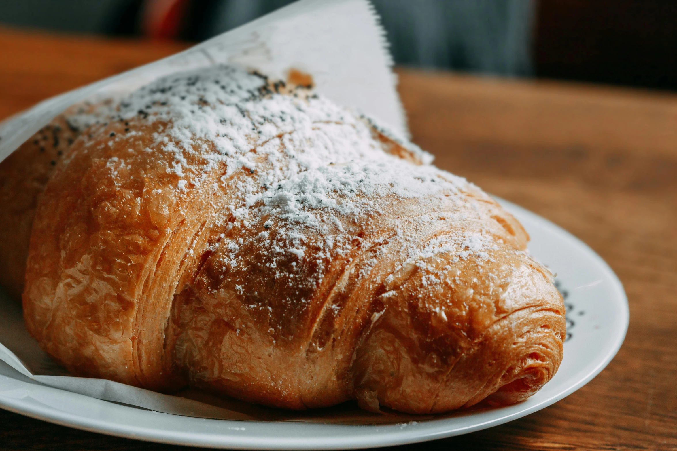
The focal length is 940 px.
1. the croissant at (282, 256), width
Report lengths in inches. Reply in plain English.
Something like 2.7 inches.
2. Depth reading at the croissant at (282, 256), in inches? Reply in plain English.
The depth is 8.0 inches.
